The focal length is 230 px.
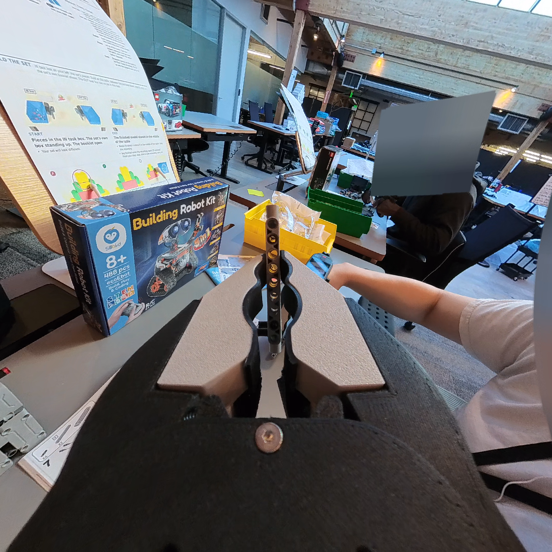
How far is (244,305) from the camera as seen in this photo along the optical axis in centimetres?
9.3

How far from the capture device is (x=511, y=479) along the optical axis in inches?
11.06

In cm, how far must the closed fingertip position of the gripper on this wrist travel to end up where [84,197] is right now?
39.8

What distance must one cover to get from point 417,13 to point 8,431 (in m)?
7.079

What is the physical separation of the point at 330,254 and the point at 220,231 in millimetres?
457

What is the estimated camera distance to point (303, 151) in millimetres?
1366

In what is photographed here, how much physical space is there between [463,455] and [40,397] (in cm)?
47.1

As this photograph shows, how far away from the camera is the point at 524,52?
3.972m

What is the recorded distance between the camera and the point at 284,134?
410.3cm

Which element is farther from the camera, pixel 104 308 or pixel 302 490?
pixel 104 308

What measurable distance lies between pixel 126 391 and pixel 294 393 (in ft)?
1.251

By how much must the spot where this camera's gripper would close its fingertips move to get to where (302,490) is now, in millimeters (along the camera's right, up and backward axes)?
(5, -54, 110)

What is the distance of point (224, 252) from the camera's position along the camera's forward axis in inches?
28.12

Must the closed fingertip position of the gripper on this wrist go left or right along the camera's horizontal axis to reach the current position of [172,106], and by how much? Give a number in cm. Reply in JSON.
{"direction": "left", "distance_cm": 85.9}

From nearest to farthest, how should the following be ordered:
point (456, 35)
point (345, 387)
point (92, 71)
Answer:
point (345, 387) → point (92, 71) → point (456, 35)

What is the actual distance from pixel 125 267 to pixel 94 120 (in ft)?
0.823

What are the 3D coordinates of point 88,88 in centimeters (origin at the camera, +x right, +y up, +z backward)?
(-30.0, 30.1, -37.1)

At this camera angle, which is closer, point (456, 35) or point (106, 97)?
point (106, 97)

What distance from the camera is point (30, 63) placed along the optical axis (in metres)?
0.305

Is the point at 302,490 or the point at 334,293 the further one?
the point at 334,293

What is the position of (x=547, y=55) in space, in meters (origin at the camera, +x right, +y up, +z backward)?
(4.559, 3.700, -3.889)

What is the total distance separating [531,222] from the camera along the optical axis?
0.984 meters

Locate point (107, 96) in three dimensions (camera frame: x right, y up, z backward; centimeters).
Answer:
(-29.1, 31.1, -40.1)

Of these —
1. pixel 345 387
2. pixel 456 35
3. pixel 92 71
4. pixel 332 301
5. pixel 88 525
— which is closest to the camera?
pixel 88 525

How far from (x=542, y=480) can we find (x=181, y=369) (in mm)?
427

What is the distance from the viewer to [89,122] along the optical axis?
375mm

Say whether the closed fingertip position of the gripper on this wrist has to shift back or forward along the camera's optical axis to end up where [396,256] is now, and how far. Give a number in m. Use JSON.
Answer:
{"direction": "forward", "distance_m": 1.061}
